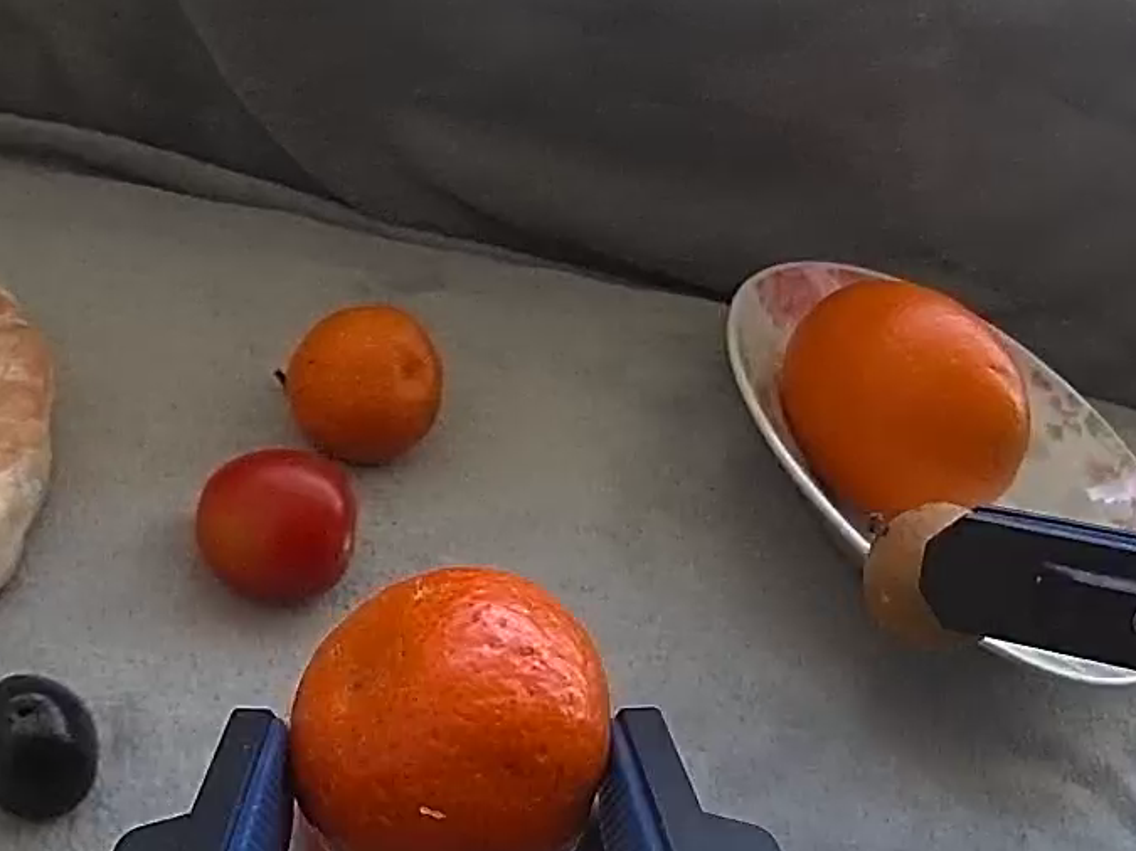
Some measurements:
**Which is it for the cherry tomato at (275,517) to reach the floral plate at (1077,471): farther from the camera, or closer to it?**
farther

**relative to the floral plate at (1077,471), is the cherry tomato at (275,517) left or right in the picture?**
left

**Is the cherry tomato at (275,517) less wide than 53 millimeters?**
Yes

